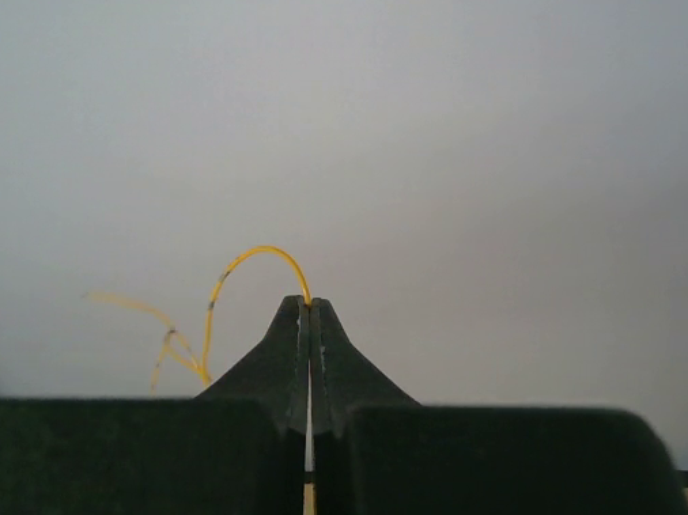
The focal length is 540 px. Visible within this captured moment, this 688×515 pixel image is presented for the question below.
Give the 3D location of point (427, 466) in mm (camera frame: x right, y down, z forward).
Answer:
(5, 12, 32)

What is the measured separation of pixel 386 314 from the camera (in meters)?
0.697

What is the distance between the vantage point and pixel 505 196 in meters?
0.585

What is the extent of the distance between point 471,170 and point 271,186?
22.9 cm

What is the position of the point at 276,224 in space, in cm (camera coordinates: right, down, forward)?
(-8.3, -4.0, 65.6)

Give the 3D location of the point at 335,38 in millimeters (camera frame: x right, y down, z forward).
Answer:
(-9, -220, 531)

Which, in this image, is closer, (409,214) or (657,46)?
(657,46)

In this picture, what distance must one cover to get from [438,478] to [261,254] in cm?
66.2

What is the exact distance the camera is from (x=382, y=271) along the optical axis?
663 millimetres

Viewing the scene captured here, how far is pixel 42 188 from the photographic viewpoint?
0.692 meters

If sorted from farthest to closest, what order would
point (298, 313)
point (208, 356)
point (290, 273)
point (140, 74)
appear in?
point (208, 356) → point (290, 273) → point (140, 74) → point (298, 313)

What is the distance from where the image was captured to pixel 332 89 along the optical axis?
55.7cm

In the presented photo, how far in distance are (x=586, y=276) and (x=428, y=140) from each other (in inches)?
9.54

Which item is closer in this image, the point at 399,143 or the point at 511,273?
the point at 399,143

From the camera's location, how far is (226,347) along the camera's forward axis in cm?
78.1

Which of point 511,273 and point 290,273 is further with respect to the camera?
point 290,273

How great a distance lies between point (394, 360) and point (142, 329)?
1.246ft

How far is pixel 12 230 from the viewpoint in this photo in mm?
741

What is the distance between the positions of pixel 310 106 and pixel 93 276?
0.421 meters

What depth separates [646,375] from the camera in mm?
675

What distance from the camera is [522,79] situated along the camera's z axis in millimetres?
520

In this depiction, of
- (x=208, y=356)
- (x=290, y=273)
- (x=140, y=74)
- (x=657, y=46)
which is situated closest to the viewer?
(x=657, y=46)
